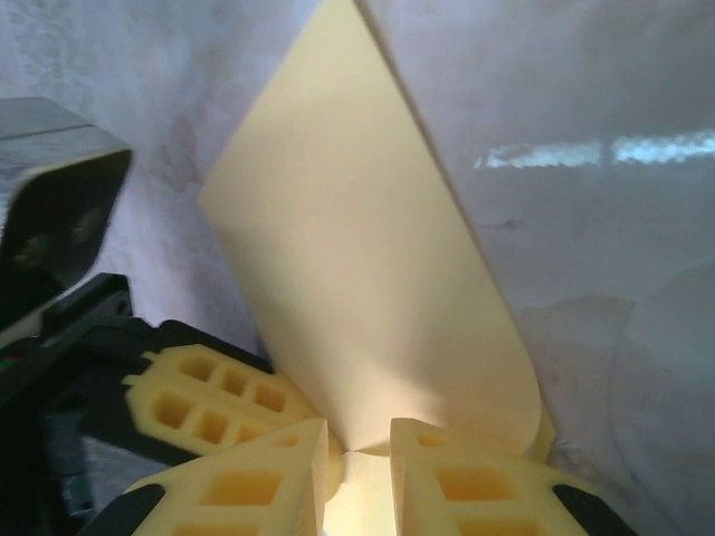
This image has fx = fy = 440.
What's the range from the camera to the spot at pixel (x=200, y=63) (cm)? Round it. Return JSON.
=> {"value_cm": 14}
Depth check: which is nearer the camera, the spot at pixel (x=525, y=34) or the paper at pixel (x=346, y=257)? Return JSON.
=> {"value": "spot at pixel (x=525, y=34)"}
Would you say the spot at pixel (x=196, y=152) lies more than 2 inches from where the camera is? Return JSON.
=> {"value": true}
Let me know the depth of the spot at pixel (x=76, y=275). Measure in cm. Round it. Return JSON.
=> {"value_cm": 10}
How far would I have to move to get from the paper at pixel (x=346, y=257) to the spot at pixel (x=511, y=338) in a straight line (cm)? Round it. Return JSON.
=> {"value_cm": 4}
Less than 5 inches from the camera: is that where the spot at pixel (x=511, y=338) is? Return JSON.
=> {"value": true}
